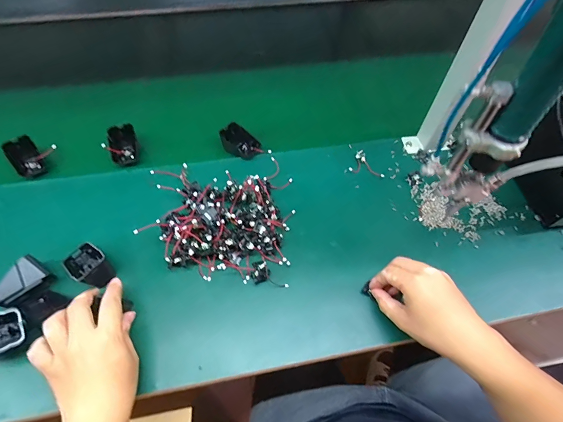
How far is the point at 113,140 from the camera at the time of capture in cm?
58.7

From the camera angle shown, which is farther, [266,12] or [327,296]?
[266,12]

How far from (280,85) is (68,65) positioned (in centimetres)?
63.3

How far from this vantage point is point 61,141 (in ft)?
2.215

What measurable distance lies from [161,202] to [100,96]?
33.4 centimetres

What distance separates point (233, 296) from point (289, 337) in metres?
0.095

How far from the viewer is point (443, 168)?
0.322 metres

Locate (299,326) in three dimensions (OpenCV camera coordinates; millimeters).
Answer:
(27, 160, 448)

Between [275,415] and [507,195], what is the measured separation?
0.533m

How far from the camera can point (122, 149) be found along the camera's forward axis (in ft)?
1.924

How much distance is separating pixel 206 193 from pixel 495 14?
1.485 ft

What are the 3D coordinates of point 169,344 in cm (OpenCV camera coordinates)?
(-14.5, 17.6, 43.4)

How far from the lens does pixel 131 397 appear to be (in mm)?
374

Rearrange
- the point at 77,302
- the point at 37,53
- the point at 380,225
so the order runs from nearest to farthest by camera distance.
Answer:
the point at 77,302, the point at 380,225, the point at 37,53

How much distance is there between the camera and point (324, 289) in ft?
1.531

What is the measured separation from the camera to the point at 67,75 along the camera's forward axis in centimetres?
100.0

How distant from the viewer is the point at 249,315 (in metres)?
0.452

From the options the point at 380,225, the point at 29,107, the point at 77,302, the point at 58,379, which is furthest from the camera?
the point at 29,107

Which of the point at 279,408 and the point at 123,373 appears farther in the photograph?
the point at 279,408

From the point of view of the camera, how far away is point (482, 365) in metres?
0.334

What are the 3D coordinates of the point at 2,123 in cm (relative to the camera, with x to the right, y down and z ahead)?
(-51.9, -16.4, 63.8)

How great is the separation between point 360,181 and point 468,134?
27.3 centimetres

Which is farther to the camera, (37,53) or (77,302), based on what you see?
(37,53)
